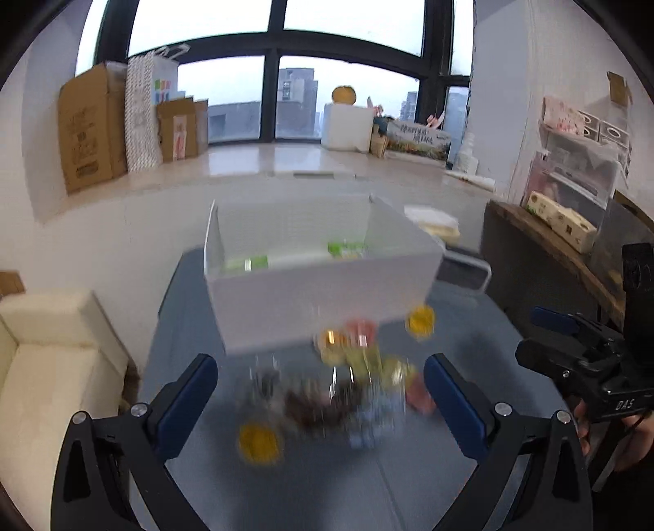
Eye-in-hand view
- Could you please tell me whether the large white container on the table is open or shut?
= Open
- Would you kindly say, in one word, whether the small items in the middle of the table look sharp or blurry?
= Blurry
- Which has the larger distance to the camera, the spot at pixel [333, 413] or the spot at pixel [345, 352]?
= spot at pixel [345, 352]
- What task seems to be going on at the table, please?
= Sorting small items into a container
